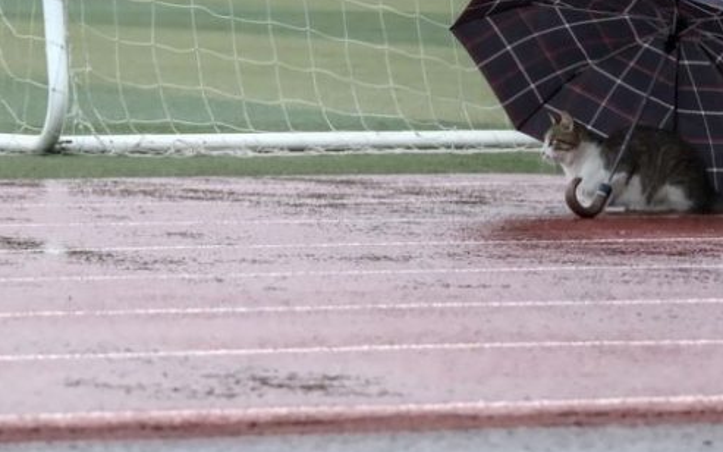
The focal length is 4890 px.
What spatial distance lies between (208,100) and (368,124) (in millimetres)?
3035

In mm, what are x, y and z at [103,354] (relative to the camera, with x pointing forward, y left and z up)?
(12989, 685, -340)

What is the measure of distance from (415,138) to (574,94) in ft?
18.6

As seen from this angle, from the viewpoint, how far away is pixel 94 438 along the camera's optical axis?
10.9 meters

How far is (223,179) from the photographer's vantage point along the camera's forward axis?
2209 cm

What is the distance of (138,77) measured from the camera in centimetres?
3563

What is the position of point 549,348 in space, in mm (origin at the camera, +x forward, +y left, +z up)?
(13286, -509, -332)

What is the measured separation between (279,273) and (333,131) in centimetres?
1064

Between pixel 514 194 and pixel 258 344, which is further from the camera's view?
pixel 514 194

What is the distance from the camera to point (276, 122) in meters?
28.5

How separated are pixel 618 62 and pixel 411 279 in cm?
324

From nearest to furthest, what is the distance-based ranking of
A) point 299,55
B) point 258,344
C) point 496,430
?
point 496,430, point 258,344, point 299,55

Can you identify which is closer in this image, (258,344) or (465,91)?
(258,344)

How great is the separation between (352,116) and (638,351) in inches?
635

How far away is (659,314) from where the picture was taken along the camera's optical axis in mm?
14514

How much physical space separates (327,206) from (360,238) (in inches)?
84.5

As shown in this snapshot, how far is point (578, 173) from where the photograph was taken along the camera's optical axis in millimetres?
19178

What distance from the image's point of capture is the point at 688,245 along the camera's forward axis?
57.8ft

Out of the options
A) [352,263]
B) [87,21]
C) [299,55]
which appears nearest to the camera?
[352,263]

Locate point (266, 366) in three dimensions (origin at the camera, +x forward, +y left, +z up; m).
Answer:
(12.71, 0.25, -0.36)

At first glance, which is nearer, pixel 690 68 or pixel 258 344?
pixel 258 344

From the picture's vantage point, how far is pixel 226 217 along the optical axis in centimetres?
1917

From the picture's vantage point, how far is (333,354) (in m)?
13.1
